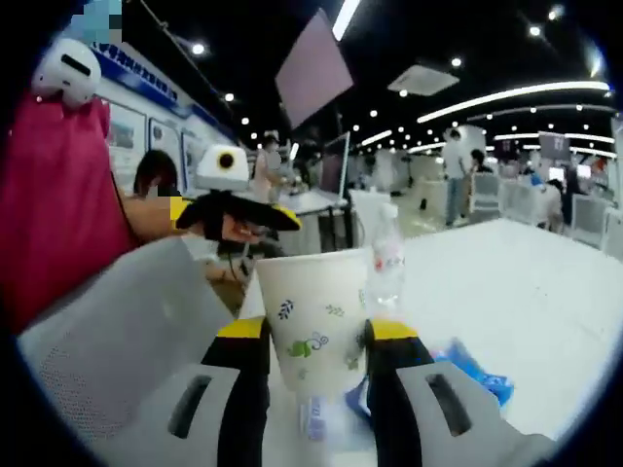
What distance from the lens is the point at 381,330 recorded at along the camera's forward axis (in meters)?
0.092

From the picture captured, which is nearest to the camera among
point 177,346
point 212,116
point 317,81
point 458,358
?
point 458,358

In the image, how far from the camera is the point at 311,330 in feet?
0.284

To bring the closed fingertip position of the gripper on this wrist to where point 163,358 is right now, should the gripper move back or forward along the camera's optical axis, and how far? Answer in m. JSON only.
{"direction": "forward", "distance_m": 0.035}

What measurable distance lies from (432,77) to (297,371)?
11.868 ft

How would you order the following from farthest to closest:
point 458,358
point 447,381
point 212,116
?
point 212,116
point 458,358
point 447,381

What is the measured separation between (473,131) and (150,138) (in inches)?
239.51

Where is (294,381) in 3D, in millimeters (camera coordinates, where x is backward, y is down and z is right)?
(-91, 84, -12)

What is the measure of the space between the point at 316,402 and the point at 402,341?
0.530 ft

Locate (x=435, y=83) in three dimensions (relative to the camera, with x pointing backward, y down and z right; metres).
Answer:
(-2.272, -2.362, 1.928)

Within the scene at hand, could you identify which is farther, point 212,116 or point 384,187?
point 384,187

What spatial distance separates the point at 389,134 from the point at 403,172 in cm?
108.3

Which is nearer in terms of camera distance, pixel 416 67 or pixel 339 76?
pixel 339 76

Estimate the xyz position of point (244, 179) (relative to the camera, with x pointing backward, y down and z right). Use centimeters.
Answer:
(-27.9, -7.2, -10.2)

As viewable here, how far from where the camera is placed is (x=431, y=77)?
6.946 ft

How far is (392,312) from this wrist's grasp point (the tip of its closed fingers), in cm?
24.7

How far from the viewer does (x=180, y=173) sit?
2122 mm

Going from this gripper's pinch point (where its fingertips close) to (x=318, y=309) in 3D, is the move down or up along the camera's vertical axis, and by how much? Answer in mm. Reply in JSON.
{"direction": "up", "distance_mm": 20}

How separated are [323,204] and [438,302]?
0.524m

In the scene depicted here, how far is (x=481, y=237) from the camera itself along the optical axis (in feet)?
1.887

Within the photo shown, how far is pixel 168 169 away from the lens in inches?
26.34

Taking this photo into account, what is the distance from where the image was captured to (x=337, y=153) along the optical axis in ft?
2.510

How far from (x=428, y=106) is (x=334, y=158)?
4804mm

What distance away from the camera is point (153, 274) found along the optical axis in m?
0.220

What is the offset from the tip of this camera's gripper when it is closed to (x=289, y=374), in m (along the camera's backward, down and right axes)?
(0.036, 0.023, -0.026)

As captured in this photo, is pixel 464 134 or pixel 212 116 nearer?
pixel 212 116

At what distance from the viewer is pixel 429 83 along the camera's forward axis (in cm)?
232.0
